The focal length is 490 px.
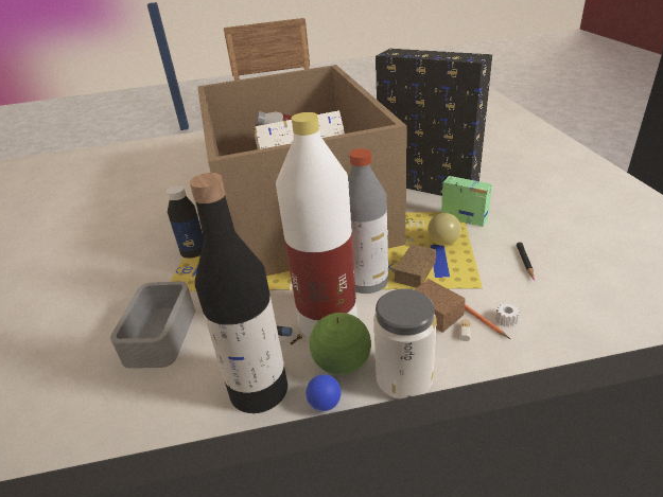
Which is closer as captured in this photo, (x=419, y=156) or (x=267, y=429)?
(x=267, y=429)

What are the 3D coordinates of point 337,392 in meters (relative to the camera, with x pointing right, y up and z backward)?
(0.007, -0.171, -0.576)

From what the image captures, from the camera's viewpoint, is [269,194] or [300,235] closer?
[300,235]

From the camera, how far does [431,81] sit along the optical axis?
879 millimetres

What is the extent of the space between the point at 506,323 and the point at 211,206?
44.6 cm

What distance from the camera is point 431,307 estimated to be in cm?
54.5

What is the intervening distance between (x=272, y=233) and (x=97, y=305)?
0.31 m

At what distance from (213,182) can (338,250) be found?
208mm

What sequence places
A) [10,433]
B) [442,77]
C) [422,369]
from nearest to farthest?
[422,369] → [10,433] → [442,77]

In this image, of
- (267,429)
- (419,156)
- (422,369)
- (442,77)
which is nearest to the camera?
(267,429)

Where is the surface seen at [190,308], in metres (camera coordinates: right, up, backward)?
(-0.216, -0.092, -0.741)

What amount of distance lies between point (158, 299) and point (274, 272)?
0.618 ft

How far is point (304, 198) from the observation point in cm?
55.6

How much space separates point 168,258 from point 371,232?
40.8 centimetres

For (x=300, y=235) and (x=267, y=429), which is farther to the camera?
(x=300, y=235)

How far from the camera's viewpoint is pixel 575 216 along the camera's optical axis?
895 mm

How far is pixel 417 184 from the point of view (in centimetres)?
101.3

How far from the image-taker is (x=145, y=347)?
0.65 metres

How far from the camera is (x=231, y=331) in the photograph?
51.6 centimetres

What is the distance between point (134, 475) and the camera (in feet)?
0.85

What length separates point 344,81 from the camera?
97.9cm

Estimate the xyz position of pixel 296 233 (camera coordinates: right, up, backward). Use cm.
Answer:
(-4.3, 1.8, -59.0)

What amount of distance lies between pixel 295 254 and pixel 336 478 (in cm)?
35.6
